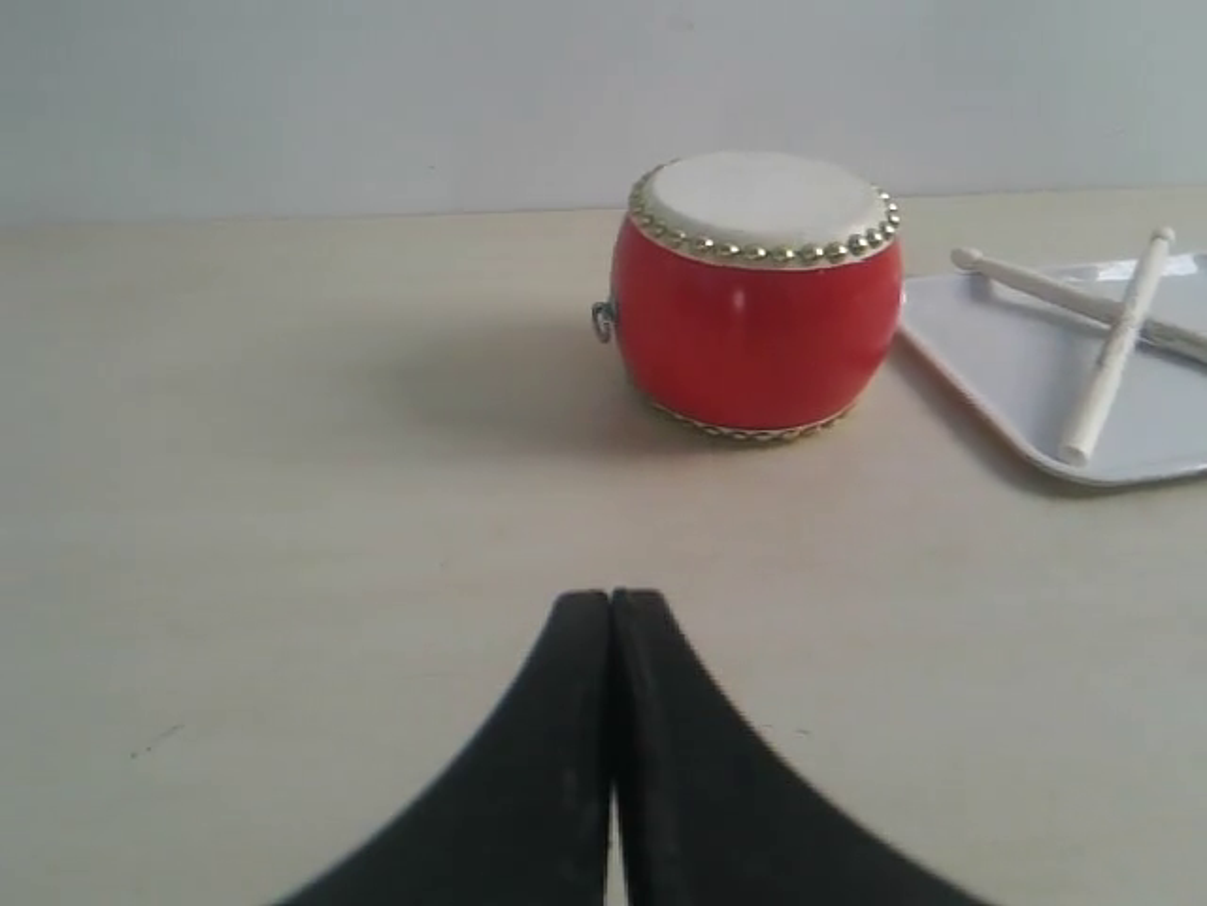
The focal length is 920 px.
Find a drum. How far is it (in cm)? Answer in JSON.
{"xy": [751, 310], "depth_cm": 39.0}
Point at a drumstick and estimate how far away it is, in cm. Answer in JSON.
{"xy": [1087, 423], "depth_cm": 43.5}
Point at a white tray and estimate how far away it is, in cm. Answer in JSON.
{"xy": [1011, 350], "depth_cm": 51.2}
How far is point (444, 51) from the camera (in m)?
0.601
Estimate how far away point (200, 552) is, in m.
0.376
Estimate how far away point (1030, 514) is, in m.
0.402
